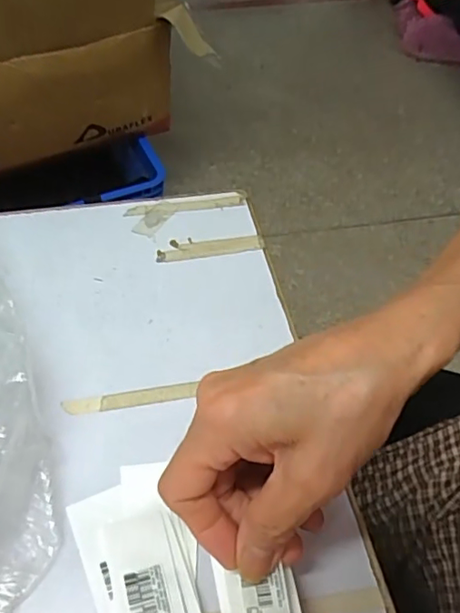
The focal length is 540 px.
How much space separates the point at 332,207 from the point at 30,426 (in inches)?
52.89

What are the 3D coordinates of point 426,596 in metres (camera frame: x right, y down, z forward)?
(0.124, 0.186, 0.370)

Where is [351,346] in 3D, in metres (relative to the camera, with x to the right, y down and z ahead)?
(0.047, 0.016, 0.223)

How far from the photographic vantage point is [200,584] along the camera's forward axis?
0.855 ft

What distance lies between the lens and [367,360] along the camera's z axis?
8.66 inches

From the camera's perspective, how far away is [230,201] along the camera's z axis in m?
0.410

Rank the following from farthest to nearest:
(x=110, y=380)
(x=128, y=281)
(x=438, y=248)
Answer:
(x=438, y=248) → (x=128, y=281) → (x=110, y=380)

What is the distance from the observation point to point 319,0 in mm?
2077

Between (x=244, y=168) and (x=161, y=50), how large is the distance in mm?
611

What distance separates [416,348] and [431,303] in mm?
26

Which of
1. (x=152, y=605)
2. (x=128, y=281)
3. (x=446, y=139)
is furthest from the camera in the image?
(x=446, y=139)

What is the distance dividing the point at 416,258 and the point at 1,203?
102.0 cm

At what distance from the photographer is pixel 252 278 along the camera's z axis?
0.372 m

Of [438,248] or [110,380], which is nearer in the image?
[110,380]

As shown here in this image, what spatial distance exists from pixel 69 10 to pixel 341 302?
888 millimetres

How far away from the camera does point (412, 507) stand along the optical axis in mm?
372

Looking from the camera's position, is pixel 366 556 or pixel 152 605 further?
pixel 366 556

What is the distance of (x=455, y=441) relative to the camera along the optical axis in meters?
0.375

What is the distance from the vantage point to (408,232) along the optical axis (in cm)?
146.3

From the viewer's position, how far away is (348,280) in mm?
1396

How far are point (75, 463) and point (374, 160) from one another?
5.110ft

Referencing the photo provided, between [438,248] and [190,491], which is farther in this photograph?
[438,248]

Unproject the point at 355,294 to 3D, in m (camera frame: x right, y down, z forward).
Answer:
(0.305, -0.032, 1.395)
